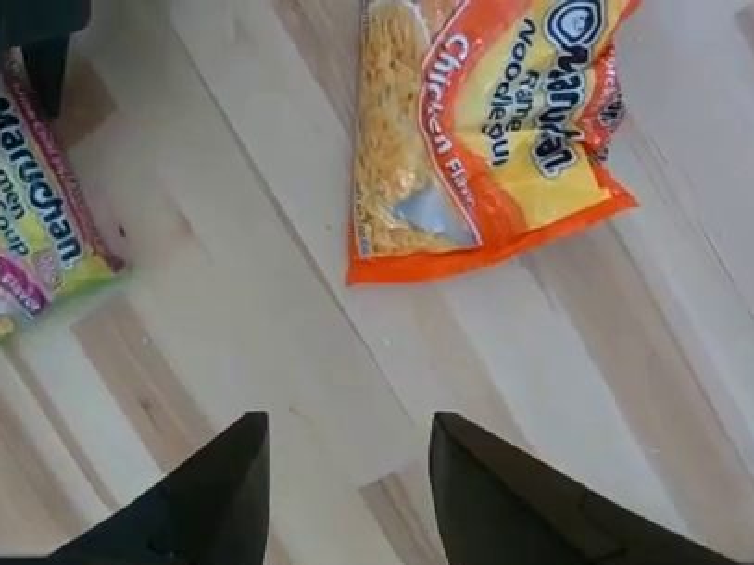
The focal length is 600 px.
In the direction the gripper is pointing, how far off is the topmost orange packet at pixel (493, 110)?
It's 14.3 cm.
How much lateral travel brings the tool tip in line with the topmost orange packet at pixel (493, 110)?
For the topmost orange packet at pixel (493, 110): 6.3 cm to the right.
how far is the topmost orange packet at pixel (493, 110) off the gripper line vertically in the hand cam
A correction of 5.8 cm up.
